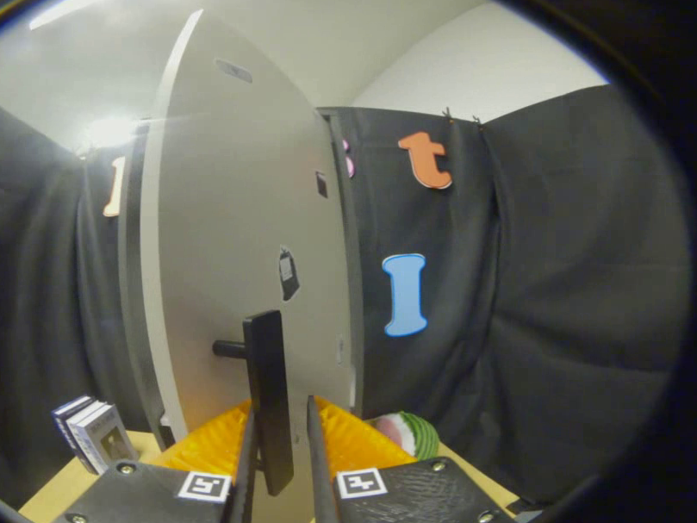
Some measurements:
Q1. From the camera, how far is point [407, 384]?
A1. 35.2 in.

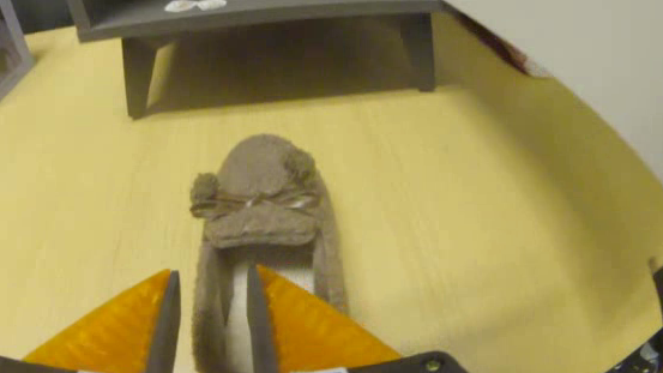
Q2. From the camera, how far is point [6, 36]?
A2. 15.0 in.

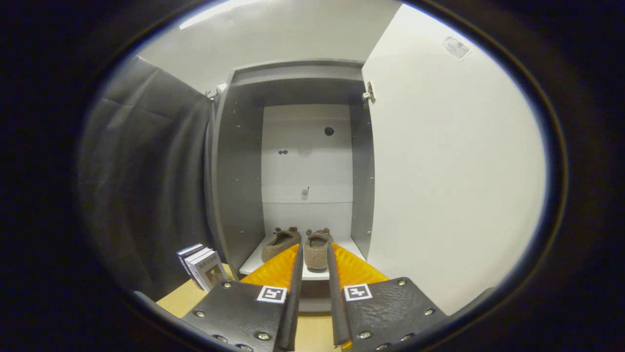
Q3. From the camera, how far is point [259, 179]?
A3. 22.3 in.

